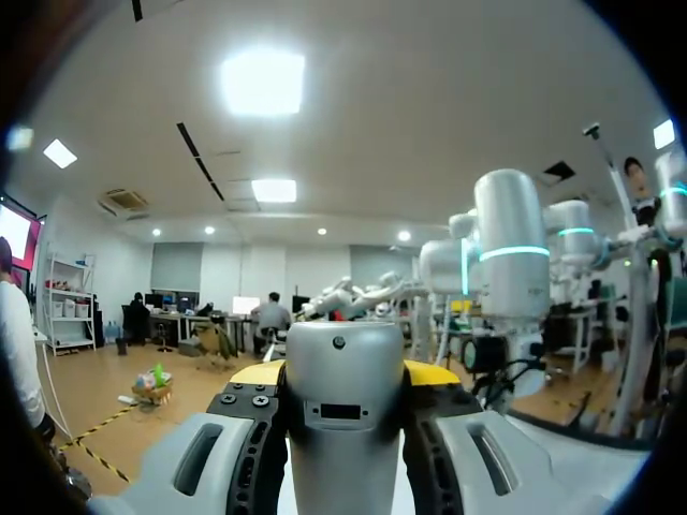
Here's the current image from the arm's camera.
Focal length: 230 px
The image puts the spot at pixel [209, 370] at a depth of 270 cm.
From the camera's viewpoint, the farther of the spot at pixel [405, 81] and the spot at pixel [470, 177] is the spot at pixel [470, 177].
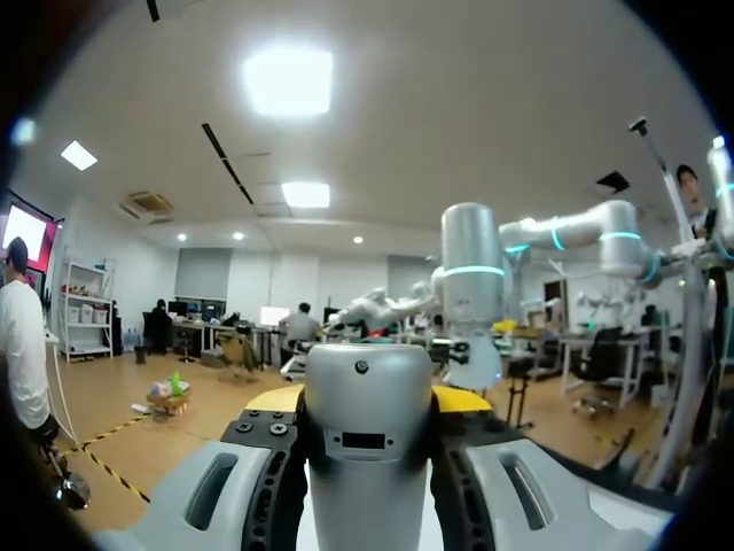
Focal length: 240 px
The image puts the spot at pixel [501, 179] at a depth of 240 cm.
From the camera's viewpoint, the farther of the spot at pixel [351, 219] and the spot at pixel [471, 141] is the spot at pixel [351, 219].
